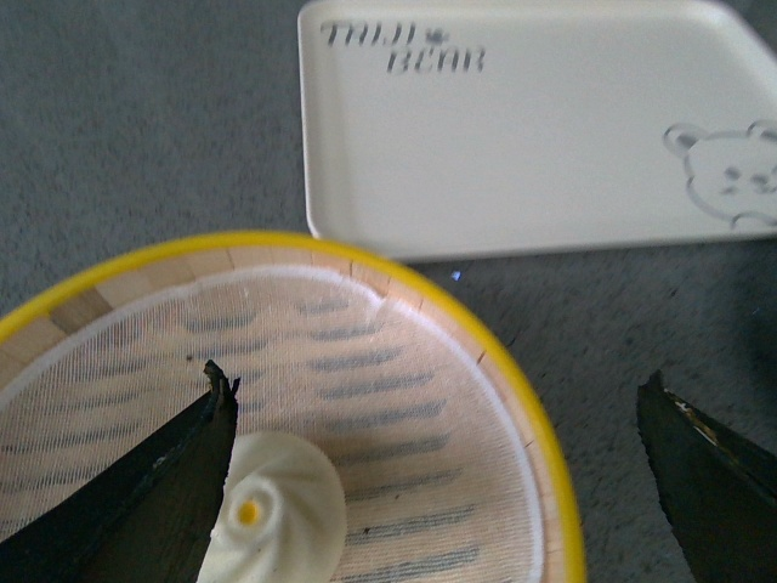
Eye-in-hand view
Ignoring sideways offset, the yellow-rimmed wooden steamer basket at pixel (357, 358) is ahead of the fingertips along the tool axis by 93mm.
The side-to-side move that centers the gripper on the yellow-rimmed wooden steamer basket at pixel (357, 358) is 22mm to the left.
